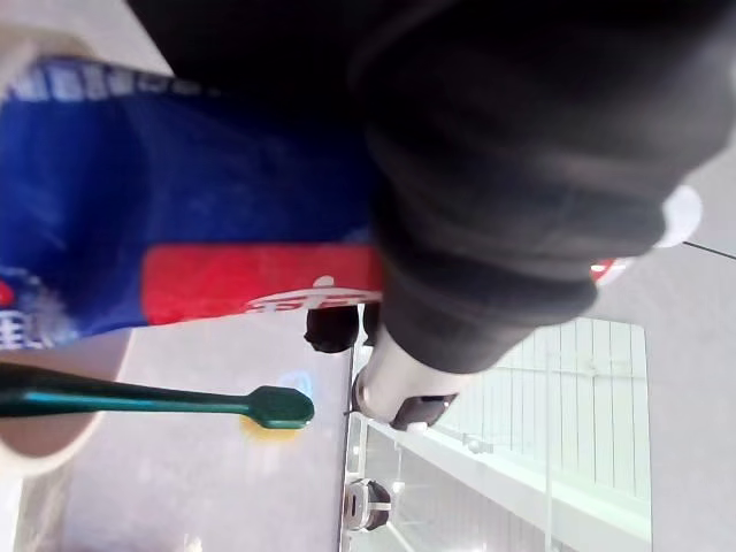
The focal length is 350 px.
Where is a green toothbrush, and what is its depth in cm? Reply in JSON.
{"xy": [148, 400], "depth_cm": 10.5}
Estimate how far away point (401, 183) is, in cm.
6.2
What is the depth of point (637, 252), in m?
0.068
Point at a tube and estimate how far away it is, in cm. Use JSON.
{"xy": [196, 196], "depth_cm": 6.8}
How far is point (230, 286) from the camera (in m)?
0.080
